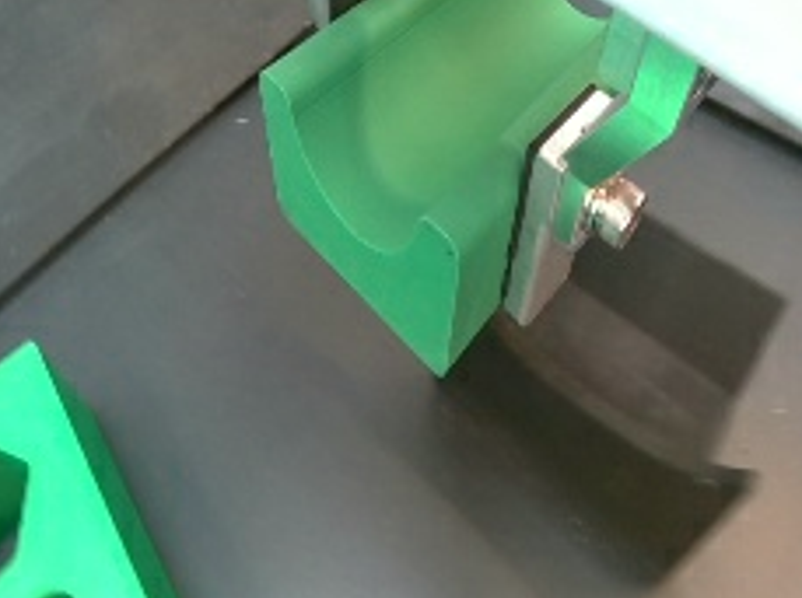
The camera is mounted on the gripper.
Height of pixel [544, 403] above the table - 4.5cm
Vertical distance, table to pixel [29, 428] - 5.0cm
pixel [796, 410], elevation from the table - 0.0cm
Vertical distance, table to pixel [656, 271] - 2.5cm
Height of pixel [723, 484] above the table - 7.0cm
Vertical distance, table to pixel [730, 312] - 2.7cm
